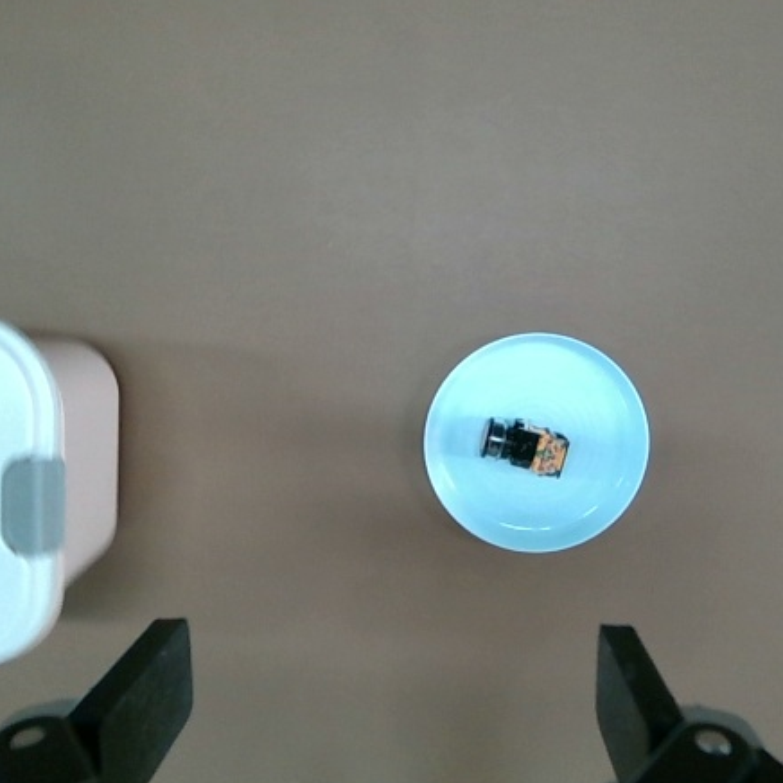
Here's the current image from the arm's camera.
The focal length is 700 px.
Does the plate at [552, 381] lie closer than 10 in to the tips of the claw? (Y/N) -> N.
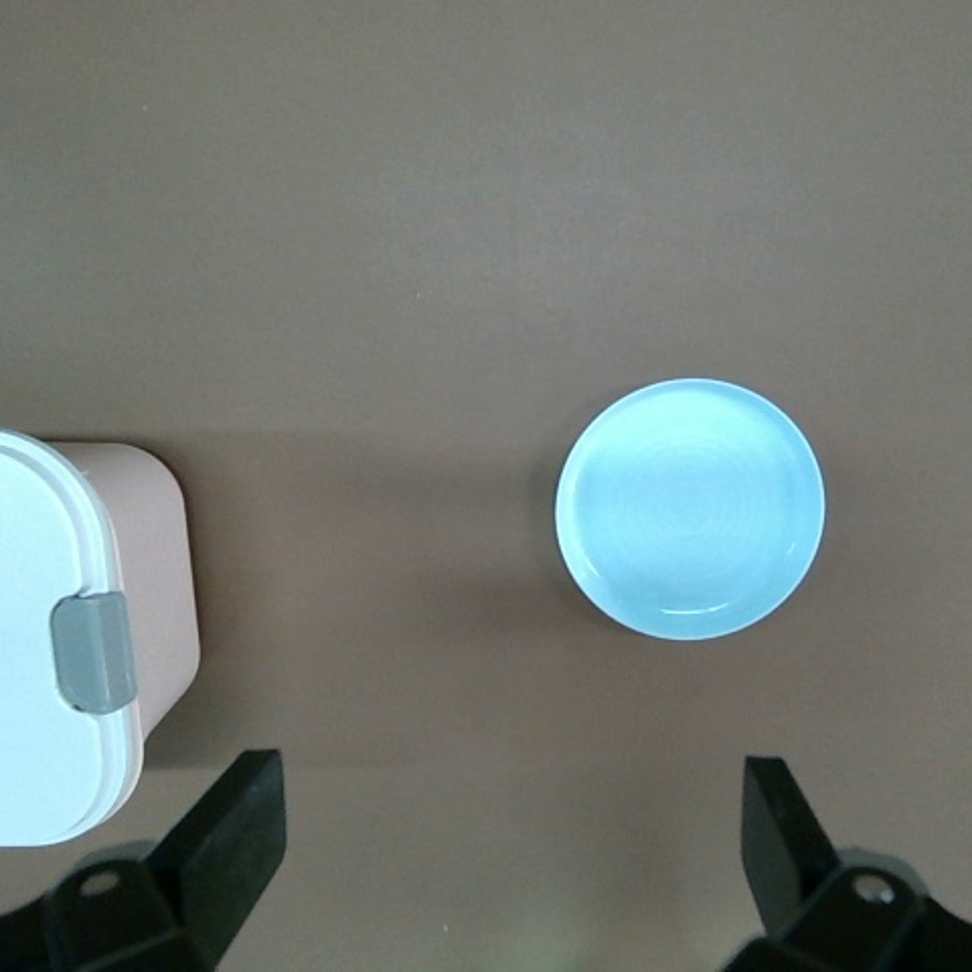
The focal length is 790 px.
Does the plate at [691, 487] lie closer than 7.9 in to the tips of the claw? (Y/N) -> N.
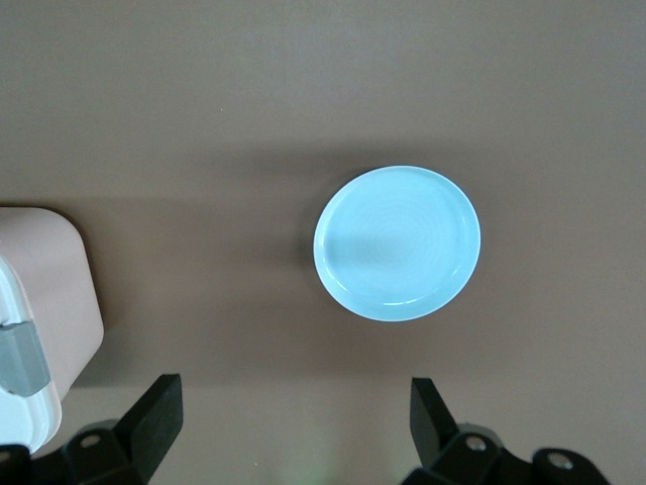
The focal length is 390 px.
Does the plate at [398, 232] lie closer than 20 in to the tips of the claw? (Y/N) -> Y.
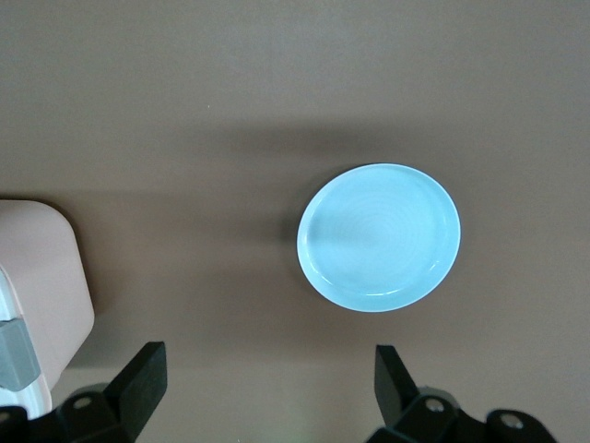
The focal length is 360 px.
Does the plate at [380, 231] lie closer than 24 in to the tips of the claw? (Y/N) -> Y.
